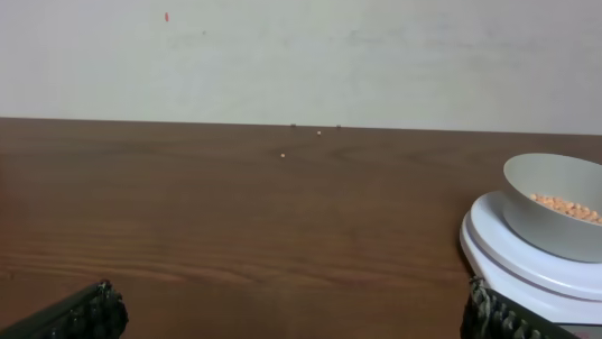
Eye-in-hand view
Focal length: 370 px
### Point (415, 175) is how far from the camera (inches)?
19.1 in

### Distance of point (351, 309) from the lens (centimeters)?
29.3 cm

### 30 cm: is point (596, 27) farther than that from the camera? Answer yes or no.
yes

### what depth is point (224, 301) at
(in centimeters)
29.6 cm

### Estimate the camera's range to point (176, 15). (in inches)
21.1 in

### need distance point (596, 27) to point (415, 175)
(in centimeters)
36.5 cm

